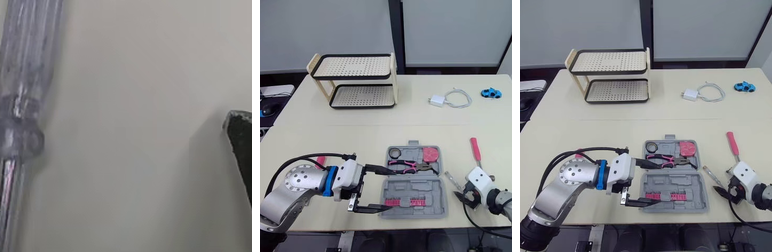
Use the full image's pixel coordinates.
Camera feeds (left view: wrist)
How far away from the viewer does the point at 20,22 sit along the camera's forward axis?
0.100 meters

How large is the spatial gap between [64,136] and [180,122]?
0.090 feet

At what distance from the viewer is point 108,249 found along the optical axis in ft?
0.325

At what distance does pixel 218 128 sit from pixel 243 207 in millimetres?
18

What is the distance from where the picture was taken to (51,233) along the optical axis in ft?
0.316

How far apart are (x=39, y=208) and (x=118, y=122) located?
0.087 feet

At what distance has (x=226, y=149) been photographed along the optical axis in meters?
0.110

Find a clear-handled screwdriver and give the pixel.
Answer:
[25, 84]

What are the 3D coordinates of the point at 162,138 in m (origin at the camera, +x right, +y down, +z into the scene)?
(0.008, 0.003, 0.107)

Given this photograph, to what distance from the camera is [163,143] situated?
10.6 centimetres

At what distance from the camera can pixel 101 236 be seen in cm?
9.9

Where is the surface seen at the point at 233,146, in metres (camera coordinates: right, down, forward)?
(0.023, 0.004, 0.107)

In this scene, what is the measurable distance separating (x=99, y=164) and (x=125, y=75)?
0.022m

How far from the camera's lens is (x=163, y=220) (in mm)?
103

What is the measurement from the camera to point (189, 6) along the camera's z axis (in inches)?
4.50
